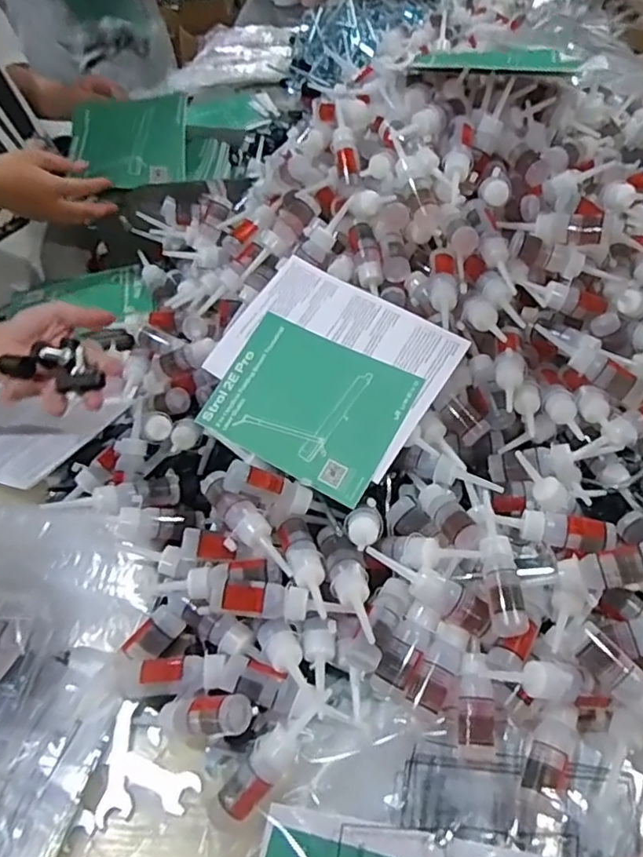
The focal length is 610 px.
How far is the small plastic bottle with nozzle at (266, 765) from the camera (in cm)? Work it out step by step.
Endpoints: (318, 690), (218, 824)
Physical span ≈ 11.5 cm
Span in pixels = √((318 - 218)² + (824 - 690)²) = 167 px
Distance from the camera = focal length · physical span / span in pixels = 610 · 11.5 / 167 = 42.0 cm
